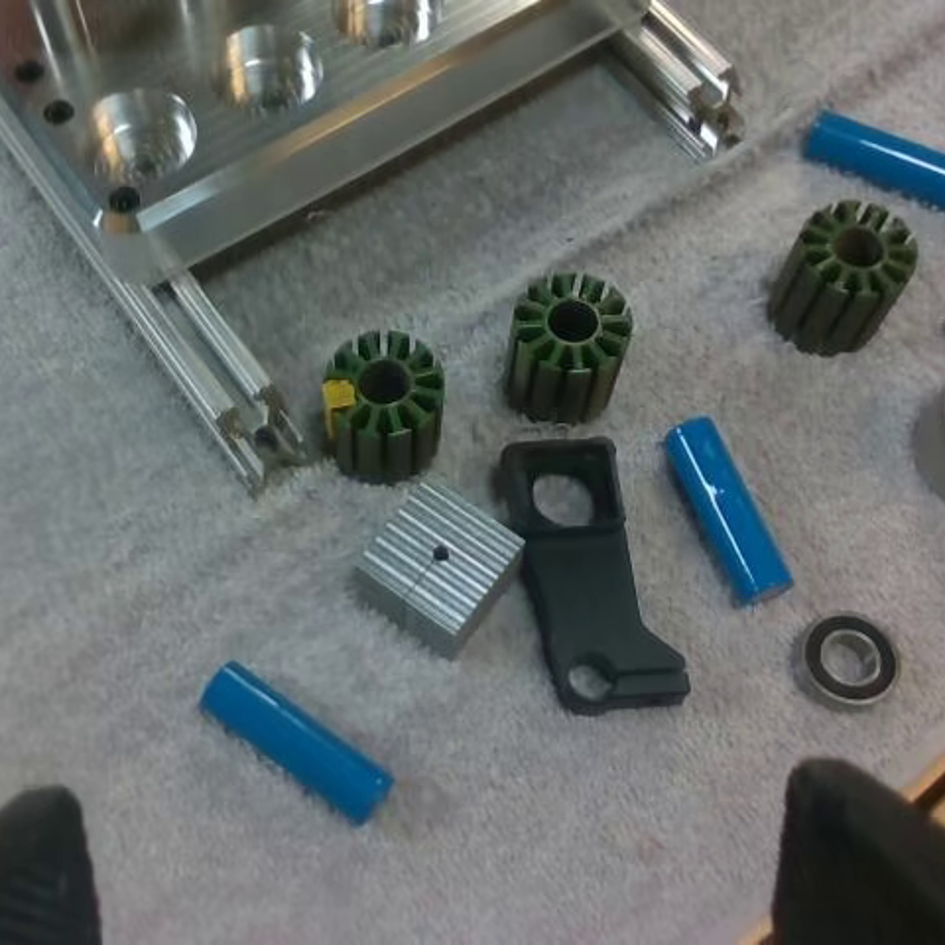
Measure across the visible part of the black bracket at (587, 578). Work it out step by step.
Actual span ≈ 9.3 cm
Edge pixels: (542, 441), (630, 707)
Apparent span = √((630 - 542)² + (707 - 441)²) = 280 px
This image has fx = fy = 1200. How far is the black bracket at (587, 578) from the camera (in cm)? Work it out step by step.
Depth = focal length · actual span / apparent span = 1200 · 9.3 / 280 = 39.9 cm
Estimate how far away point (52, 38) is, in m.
0.423
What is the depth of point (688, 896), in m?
0.363
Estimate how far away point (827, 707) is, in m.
0.386
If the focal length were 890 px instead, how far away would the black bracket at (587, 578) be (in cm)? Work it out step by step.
Depth = focal length · actual span / apparent span = 890 · 9.3 / 280 = 29.6 cm
